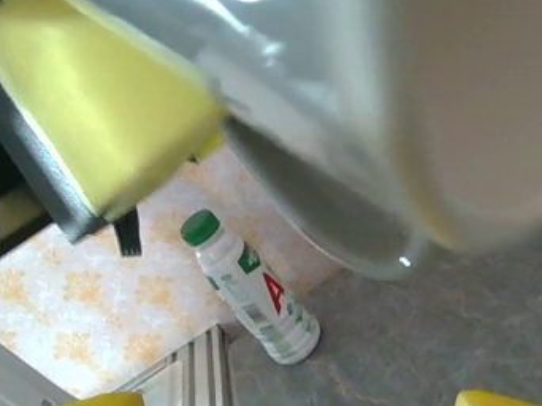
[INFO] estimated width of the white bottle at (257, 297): 5.7 cm.
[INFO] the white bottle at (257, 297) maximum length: 20.2 cm.
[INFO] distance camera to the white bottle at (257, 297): 65.6 cm.
